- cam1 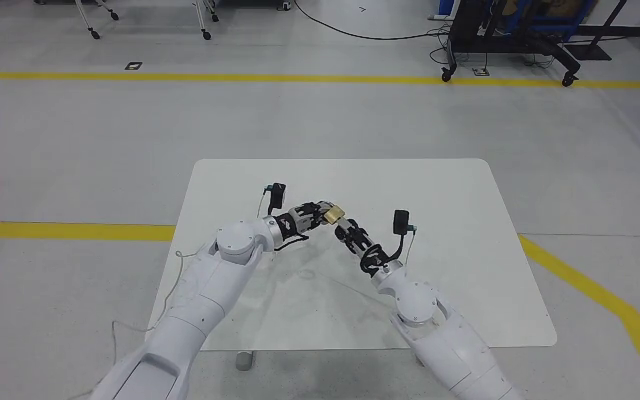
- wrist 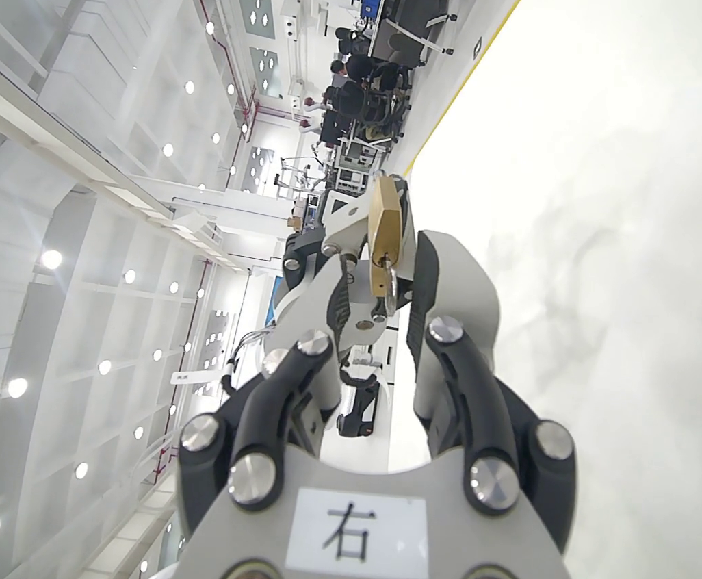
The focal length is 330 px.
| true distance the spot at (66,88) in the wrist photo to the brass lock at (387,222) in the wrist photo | 4774 millimeters. |
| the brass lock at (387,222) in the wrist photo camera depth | 162 millimeters. |
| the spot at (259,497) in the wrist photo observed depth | 73 millimeters. |
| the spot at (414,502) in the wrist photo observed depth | 72 millimeters. |
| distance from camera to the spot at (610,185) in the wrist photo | 200 millimeters. |
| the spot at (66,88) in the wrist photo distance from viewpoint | 3173 millimeters. |
